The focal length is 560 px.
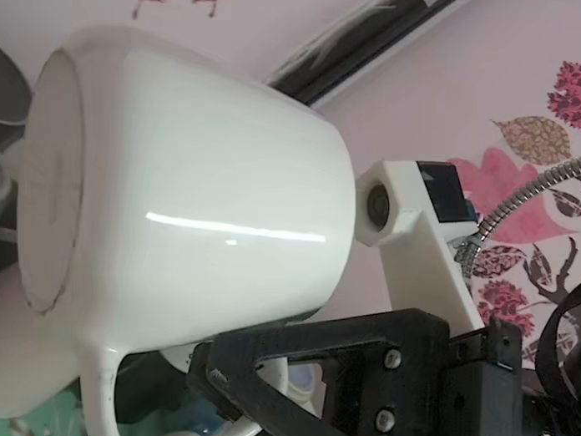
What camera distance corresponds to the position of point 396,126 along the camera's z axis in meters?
0.796

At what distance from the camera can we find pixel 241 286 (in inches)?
6.77

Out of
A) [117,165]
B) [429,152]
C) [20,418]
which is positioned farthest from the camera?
[429,152]

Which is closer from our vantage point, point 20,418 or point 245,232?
point 245,232

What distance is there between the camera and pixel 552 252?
0.691m

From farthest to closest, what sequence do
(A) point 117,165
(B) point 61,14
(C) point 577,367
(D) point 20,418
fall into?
(B) point 61,14
(D) point 20,418
(C) point 577,367
(A) point 117,165

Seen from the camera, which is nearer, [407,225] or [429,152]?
[407,225]

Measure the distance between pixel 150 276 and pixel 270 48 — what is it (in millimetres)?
668

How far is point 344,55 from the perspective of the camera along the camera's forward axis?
823 mm

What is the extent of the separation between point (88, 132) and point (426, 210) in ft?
0.469

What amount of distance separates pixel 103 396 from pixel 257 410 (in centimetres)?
4.7

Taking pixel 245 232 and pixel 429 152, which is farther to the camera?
pixel 429 152

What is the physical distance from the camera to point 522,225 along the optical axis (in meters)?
0.711

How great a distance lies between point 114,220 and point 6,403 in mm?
284

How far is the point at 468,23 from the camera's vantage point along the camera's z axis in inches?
30.04

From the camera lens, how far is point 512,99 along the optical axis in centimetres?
72.9

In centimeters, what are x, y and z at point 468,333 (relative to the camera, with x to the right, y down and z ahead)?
(6.9, 4.1, 20.1)

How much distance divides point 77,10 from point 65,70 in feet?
1.498

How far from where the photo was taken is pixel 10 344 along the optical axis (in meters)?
0.353

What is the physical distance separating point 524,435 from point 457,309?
55mm

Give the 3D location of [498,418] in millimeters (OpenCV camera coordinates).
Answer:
(72, 64, 178)

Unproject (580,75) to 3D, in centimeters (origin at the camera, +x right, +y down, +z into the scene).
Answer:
(37.9, -17.2, 69.3)

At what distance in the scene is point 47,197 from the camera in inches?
6.79
